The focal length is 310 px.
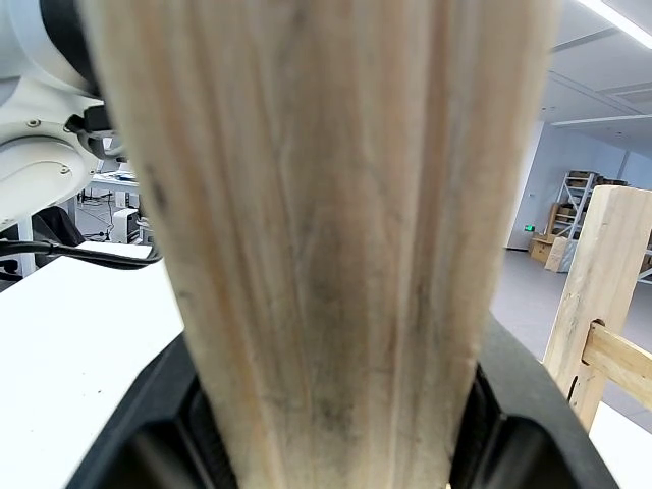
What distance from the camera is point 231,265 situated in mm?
58

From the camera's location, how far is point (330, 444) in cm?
6.7

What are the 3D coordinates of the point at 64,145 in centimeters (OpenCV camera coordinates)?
(-17.8, -7.4, 20.1)

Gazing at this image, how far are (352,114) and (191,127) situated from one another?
0.027m

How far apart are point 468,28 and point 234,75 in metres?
0.037

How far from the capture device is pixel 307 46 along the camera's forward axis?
0.048 metres

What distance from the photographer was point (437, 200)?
0.056 meters

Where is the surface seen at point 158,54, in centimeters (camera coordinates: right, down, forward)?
(-2.7, -3.1, 4.7)

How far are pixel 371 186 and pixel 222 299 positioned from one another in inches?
1.40

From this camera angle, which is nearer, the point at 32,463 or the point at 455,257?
the point at 455,257

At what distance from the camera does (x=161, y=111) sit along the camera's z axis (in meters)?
0.050

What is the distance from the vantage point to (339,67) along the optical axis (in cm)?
4.9

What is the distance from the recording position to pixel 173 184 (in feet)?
0.177

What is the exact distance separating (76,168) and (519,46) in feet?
0.875

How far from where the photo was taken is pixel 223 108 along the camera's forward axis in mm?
50

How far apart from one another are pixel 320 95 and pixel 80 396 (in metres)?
0.360

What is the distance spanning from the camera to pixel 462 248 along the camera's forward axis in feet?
0.191

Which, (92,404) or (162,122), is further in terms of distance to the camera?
(92,404)

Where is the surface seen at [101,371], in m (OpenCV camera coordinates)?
(-0.242, 0.114, 0.316)

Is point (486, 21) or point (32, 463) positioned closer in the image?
point (486, 21)

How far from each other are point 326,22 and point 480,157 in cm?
3.3
